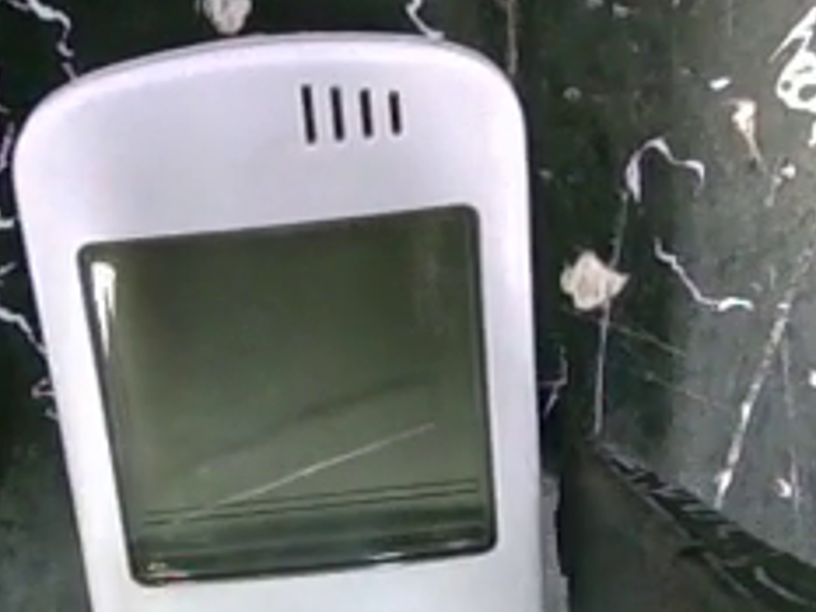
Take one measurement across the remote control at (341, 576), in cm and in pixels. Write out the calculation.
Physical span: about 4.5 cm
Opposite edges: (87, 589), (542, 567)
Span in the image = sqrt((542 - 87)^2 + (589 - 567)^2) = 456 px
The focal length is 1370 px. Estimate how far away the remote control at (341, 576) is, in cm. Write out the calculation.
Distance from the camera = focal length * physical span / span in the image = 1370 * 4.5 / 456 = 13.5 cm
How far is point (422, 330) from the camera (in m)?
0.13
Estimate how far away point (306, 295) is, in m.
0.12
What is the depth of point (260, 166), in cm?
12.1
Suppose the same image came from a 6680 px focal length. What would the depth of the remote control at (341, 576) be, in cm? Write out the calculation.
Distance from the camera = focal length * physical span / span in the image = 6680 * 4.5 / 456 = 65.9 cm
